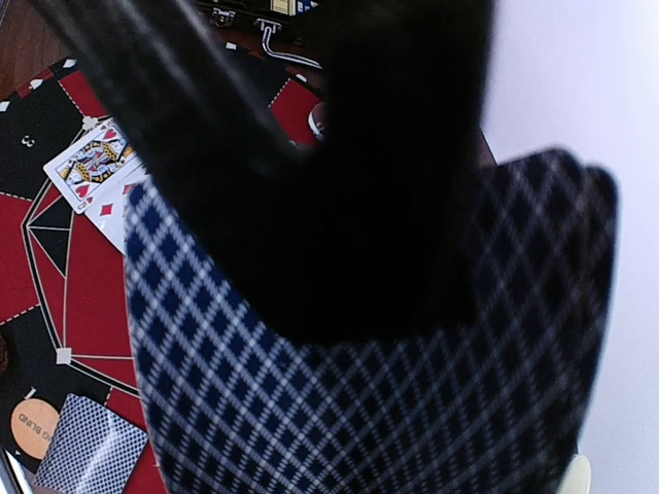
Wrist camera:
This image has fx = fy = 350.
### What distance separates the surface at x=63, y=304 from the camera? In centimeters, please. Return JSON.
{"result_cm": 21.2}

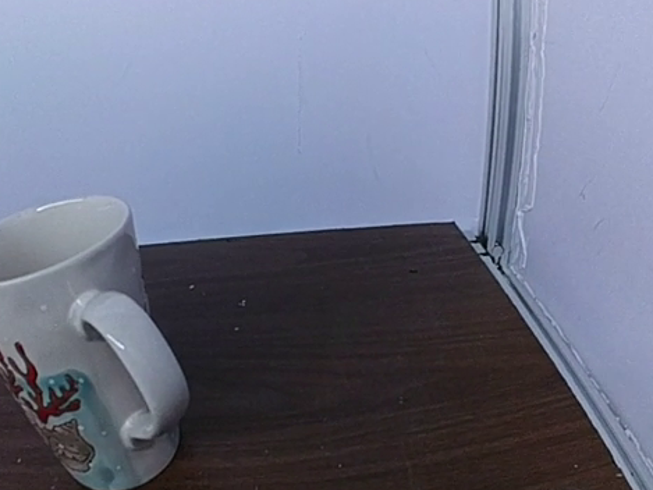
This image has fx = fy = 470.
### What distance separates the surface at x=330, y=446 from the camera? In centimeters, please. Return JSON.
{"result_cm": 24.5}

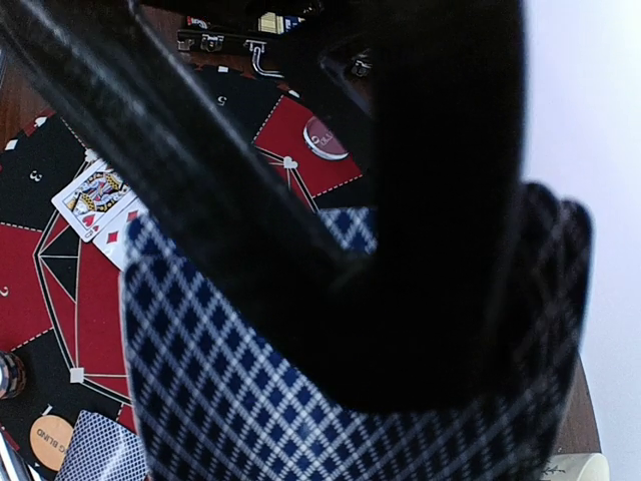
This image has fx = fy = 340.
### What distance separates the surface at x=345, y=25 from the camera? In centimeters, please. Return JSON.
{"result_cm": 8.0}

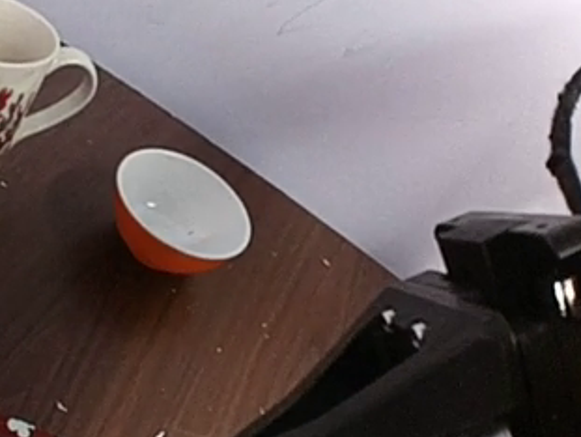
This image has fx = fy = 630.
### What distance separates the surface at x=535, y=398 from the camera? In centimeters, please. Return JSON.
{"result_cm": 12.7}

